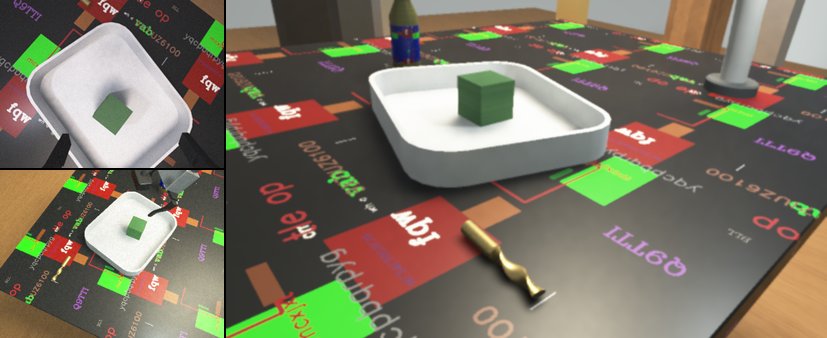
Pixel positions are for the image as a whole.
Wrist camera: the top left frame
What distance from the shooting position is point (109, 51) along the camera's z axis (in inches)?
10.56

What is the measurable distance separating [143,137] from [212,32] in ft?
1.081

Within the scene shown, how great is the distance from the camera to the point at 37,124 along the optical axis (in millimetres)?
245

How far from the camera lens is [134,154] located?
253 millimetres

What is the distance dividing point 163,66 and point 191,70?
0.241ft

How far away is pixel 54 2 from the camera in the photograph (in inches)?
10.67

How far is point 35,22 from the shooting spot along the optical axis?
0.263 metres

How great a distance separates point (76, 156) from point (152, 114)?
0.184m

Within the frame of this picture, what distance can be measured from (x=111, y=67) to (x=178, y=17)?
0.737 ft

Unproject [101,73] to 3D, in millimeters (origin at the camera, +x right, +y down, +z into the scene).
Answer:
(-25, -25, 262)

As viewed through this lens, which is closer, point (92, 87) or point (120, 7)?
point (92, 87)

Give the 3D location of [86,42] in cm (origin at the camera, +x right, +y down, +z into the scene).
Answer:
(-5.8, -9.4, 25.1)

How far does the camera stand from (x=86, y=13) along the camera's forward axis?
27.5 centimetres

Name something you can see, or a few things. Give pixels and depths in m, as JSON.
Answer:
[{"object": "cube", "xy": [112, 114], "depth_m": 0.203}, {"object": "tray", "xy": [88, 85], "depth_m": 0.258}]

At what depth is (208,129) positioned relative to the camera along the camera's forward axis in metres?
0.274

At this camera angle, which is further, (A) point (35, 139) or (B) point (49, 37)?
(B) point (49, 37)

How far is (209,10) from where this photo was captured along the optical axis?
1.091m

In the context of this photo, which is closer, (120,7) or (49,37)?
(49,37)
